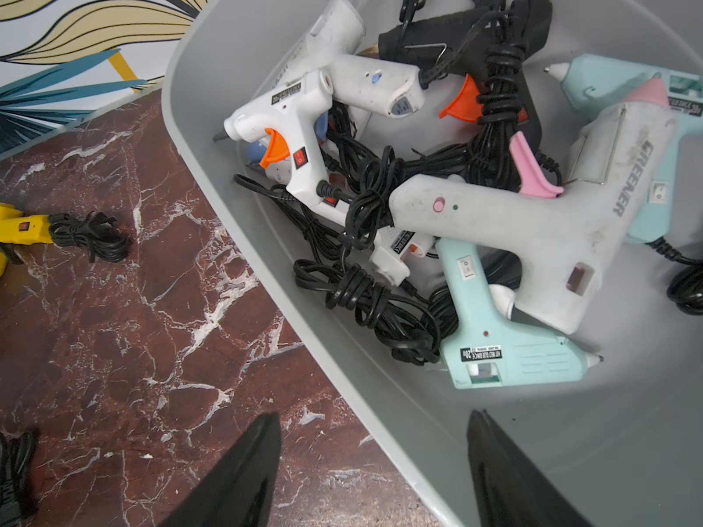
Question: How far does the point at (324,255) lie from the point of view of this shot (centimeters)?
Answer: Depth: 27.2 centimeters.

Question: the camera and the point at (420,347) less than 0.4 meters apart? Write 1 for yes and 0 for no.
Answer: 1

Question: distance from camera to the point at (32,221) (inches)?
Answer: Roughly 15.5 inches.

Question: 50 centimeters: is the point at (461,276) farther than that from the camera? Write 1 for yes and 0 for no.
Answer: 0

